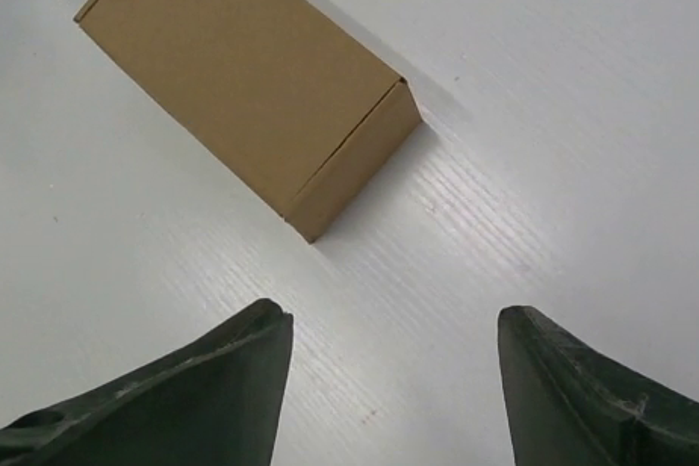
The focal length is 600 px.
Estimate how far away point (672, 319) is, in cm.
29.7
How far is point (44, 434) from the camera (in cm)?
6.4
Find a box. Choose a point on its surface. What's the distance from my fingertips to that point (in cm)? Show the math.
Where the fingertips would meet: pixel (391, 315), depth ≈ 14.9 cm
Box: pixel (276, 90), depth ≈ 30.1 cm
Forward = object depth - fingertip depth = 30.1 - 14.9 = 15.2 cm
Right of the fingertips ≈ -6.1 cm
Down from the fingertips ≈ -9.5 cm
Distance = sqrt(forward^2 + right^2 + down^2) = sqrt(15.2^2 + (-6.1)^2 + (-9.5)^2) = 18.9 cm
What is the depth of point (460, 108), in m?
0.34
